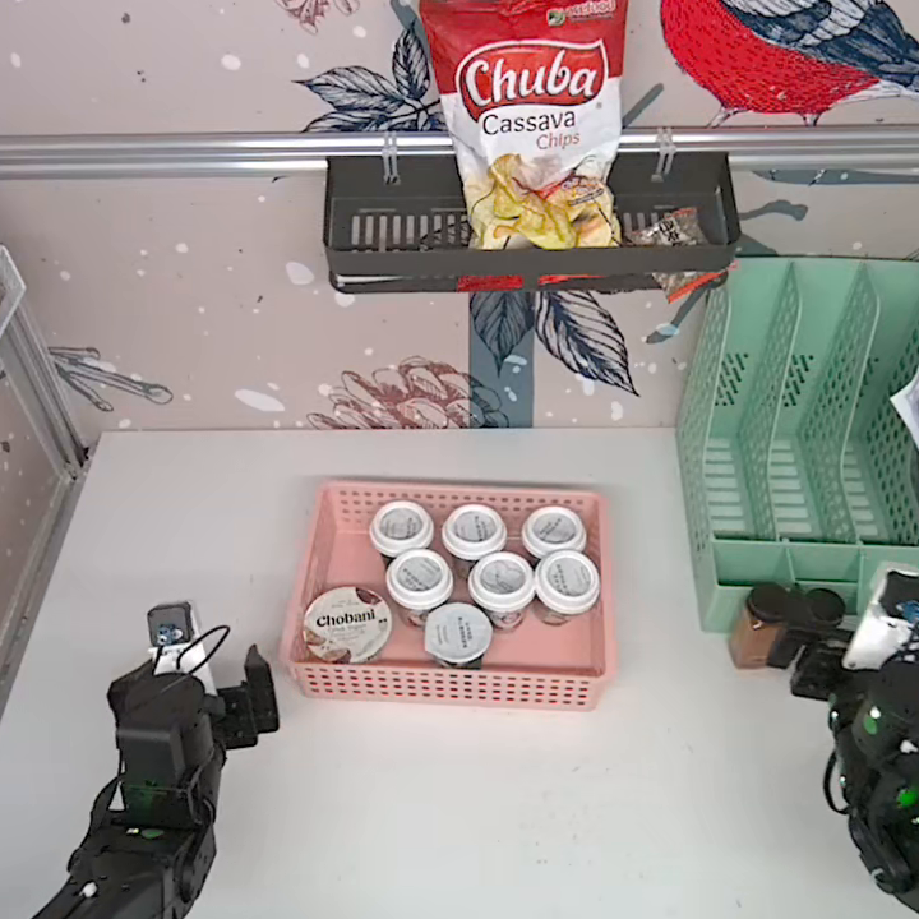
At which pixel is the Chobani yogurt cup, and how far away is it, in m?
(347, 624), 0.993 m
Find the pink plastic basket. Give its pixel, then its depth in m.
(416, 592), 0.997 m
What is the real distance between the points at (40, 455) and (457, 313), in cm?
59.3
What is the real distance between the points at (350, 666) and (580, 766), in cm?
25.4
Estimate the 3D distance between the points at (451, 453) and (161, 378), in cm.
39.2
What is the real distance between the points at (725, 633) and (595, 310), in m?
0.42
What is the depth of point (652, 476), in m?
1.20
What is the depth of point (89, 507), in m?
1.20
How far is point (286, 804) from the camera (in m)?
0.91
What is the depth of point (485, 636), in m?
0.97
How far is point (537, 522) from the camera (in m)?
1.05
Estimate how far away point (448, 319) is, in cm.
115.8
